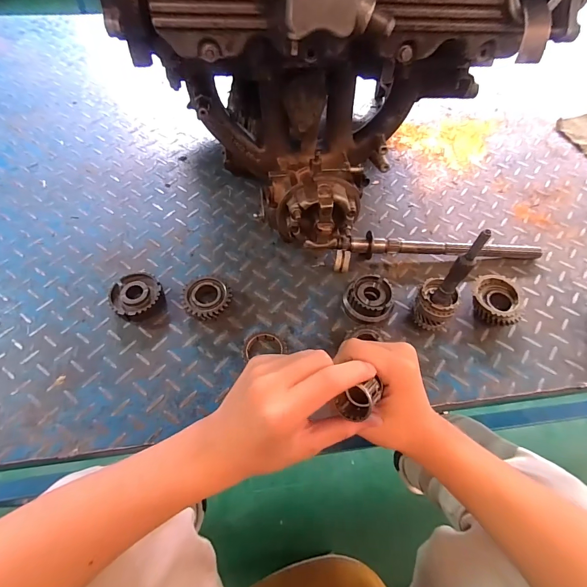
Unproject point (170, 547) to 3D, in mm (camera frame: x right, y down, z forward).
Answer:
(-118, 243, 327)

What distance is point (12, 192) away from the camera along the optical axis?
1.941ft

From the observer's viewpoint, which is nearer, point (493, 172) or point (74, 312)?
point (74, 312)

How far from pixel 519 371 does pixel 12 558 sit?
0.542 meters

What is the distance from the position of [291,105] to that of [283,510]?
3.220ft

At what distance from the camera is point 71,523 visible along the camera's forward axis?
0.818ft

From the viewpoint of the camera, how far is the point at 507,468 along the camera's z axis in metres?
0.283

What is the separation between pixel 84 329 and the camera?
0.461m

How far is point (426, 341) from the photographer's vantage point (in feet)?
1.544

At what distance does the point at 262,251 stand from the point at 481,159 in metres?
0.469

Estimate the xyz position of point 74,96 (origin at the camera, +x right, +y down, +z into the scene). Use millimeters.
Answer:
(-473, -425, 738)

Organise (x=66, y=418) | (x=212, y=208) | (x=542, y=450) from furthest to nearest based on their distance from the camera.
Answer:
(x=542, y=450) > (x=212, y=208) > (x=66, y=418)

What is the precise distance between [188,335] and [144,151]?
40.9 centimetres

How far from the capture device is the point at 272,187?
1.610 ft

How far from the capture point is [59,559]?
0.239 m

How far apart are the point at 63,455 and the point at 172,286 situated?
239 millimetres

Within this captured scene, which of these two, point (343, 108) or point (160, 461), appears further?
point (343, 108)

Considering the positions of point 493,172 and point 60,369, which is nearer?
point 60,369

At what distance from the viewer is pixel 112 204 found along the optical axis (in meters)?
0.583

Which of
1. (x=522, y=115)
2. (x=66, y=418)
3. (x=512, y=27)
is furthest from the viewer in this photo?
(x=522, y=115)

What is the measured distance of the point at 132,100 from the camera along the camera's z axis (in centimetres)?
73.8

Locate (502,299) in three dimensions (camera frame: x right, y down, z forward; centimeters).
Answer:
(29.4, 0.8, 48.0)

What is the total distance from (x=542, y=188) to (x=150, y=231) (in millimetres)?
696
